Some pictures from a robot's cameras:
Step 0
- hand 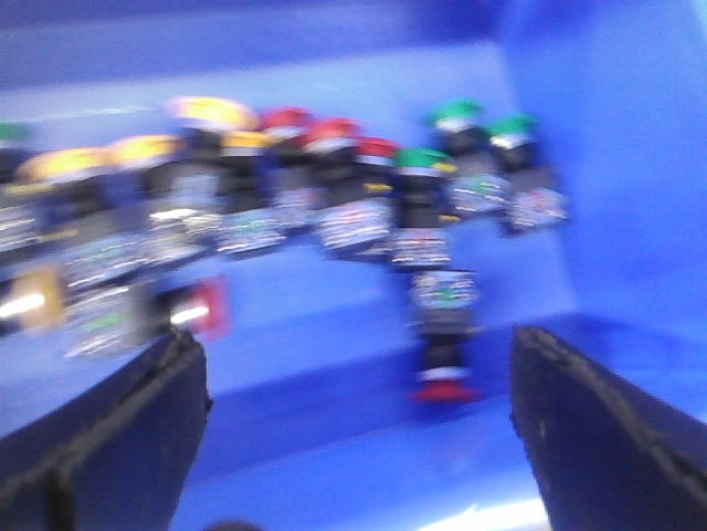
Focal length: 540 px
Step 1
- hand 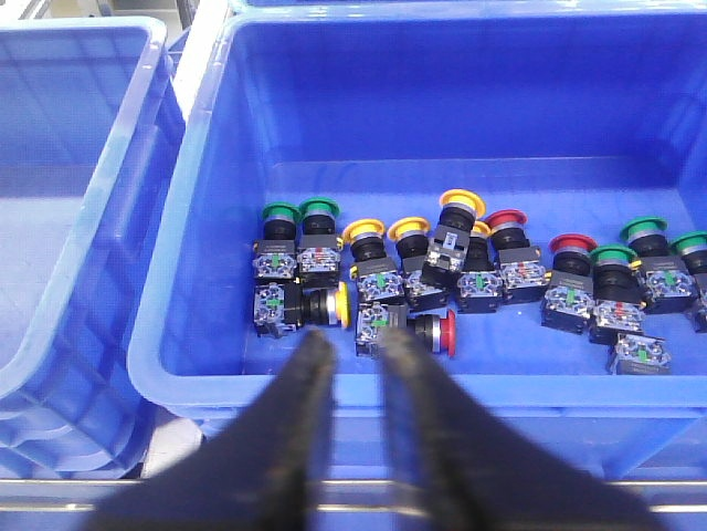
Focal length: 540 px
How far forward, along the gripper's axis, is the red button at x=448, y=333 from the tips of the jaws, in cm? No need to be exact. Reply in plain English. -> Around 26 centimetres to go.
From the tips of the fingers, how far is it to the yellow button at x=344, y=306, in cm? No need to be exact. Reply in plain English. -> About 31 centimetres from the yellow button at x=344, y=306.
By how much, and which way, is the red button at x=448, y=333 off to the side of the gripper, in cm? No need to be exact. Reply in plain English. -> It's 7 centimetres right.
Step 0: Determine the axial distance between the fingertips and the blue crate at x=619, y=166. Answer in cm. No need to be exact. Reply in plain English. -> Around 21 centimetres to go.
